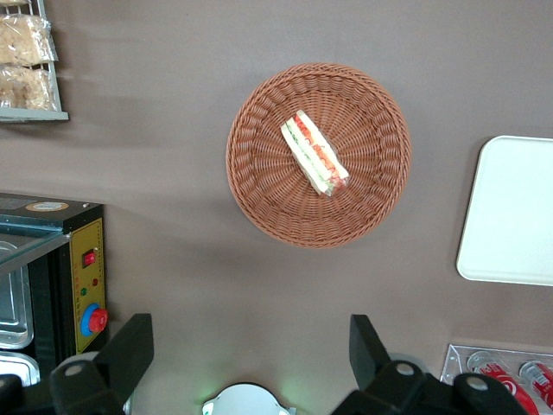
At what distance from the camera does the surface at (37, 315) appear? 53.7cm
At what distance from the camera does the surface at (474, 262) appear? 62.1cm
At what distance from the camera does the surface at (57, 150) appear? 60.0cm
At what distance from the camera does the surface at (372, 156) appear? 57.1cm
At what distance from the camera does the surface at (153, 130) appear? 58.6cm
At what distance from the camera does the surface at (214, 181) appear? 60.5cm
